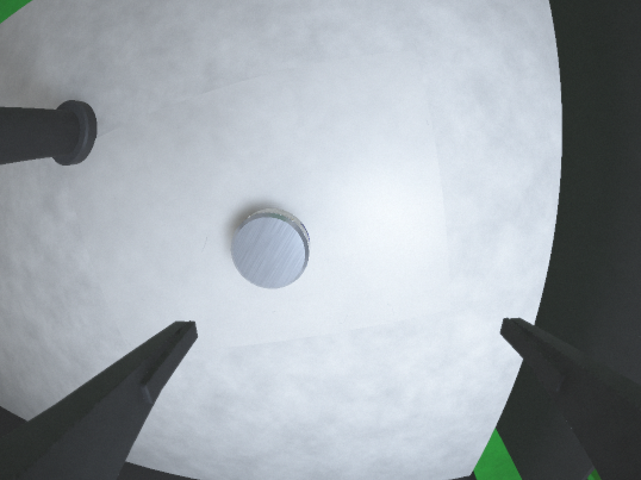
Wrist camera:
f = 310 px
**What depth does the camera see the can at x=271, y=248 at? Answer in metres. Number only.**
0.321

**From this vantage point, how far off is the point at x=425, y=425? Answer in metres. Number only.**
0.437

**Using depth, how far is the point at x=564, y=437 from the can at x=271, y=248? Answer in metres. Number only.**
0.627

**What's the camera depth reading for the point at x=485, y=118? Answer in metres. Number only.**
0.313

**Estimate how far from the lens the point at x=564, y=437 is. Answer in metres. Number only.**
0.372

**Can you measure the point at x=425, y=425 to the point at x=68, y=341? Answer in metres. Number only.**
0.648

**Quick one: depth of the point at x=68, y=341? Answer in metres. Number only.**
0.411

